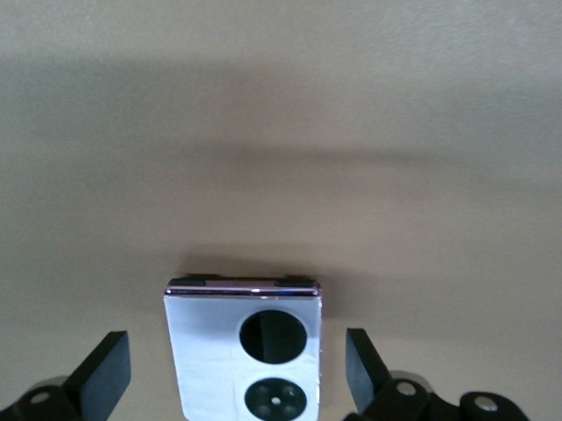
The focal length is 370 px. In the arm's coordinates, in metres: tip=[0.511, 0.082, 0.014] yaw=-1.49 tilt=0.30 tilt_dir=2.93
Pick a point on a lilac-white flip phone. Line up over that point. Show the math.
Lilac-white flip phone: at (244, 350)
Where the gripper would land: (241, 326)
Offset right in the image ≈ 0.001 m
Offset up in the image ≈ -0.014 m
Image right, in the arm's axes = (cos(yaw), sin(yaw)) = (cos(-1.49), sin(-1.49)) = (0.081, -0.997)
Image up, in the arm's axes = (-sin(yaw), cos(yaw)) = (0.997, 0.081)
Move = offset right × image right + offset up × image up = 0.001 × (0.081, -0.997) + (-0.014) × (0.997, 0.081) = (-0.014, -0.002) m
Target = tip + move = (0.511, 0.082) + (-0.014, -0.002) = (0.497, 0.080) m
Length of the move = √((-0.014)² + (-0.002)²) = 0.014 m
Lined up before the move (within 0.02 m)? 0.014 < 0.02, so yes
